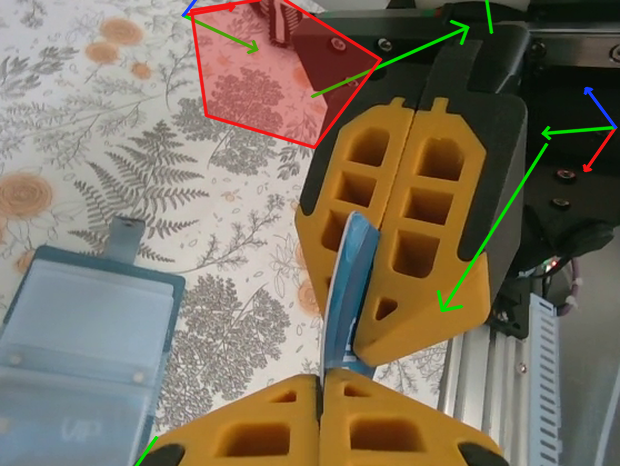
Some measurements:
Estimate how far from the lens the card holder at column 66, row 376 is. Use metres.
0.269 m
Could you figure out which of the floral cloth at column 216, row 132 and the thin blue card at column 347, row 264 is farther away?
the floral cloth
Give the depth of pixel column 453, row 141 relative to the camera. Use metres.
0.104 m
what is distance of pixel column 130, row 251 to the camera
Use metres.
0.329 m
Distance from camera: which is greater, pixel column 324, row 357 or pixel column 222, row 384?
pixel column 222, row 384
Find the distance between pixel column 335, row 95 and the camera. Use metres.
0.123 m
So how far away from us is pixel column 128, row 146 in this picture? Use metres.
0.379 m
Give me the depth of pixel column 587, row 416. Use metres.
0.433 m
